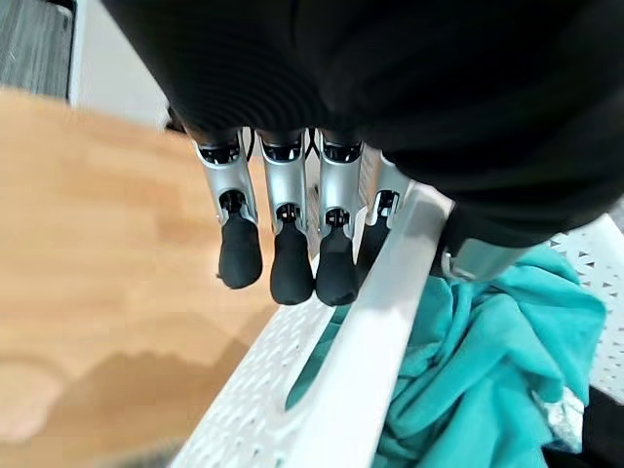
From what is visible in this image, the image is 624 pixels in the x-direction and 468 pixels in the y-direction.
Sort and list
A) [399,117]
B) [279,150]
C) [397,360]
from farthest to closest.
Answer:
[279,150] → [397,360] → [399,117]

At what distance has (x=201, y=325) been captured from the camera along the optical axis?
290 millimetres

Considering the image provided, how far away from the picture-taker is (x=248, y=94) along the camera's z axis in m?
0.064

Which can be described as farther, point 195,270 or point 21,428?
point 195,270

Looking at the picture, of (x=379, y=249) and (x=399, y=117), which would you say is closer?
(x=399, y=117)

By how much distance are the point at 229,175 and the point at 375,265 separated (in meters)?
0.063

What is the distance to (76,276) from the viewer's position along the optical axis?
9.83 inches

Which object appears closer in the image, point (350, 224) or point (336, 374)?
point (336, 374)

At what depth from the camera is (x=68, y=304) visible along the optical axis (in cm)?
23.8

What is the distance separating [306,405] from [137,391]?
0.232 m

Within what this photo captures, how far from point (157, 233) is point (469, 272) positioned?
0.292 metres

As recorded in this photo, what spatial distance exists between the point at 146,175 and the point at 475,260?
0.334 m

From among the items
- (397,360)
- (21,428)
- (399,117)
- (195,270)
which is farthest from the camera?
(195,270)

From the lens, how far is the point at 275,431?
104 millimetres

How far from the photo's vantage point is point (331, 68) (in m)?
0.052

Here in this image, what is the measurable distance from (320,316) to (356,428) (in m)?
0.078

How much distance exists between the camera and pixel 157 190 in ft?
1.050

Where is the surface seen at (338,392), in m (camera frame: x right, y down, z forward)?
(0.005, 0.032, 0.070)

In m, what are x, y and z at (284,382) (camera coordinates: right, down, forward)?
(-0.014, 0.055, 0.128)

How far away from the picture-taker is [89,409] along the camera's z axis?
0.719 ft

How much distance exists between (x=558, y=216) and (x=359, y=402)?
0.058m

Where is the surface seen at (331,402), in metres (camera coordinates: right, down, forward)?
(0.003, 0.034, 0.069)

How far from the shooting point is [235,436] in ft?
0.411
